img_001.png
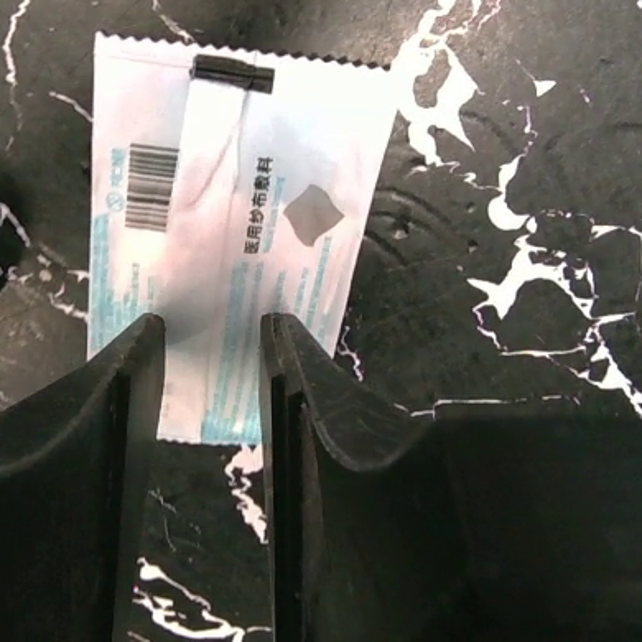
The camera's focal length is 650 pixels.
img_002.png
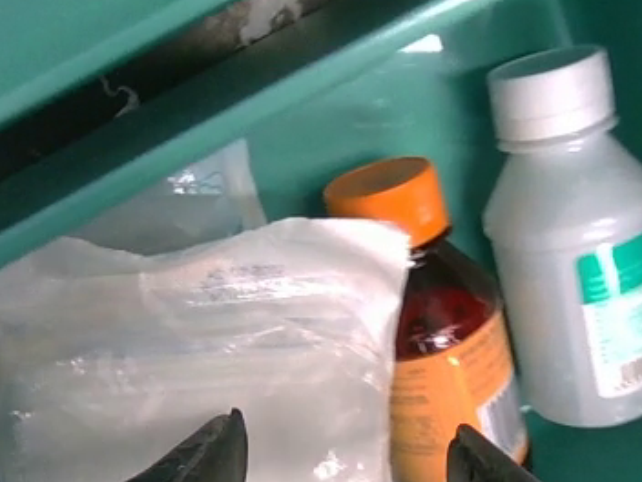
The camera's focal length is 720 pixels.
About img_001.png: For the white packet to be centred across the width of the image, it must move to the right.
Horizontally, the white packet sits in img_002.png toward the left.
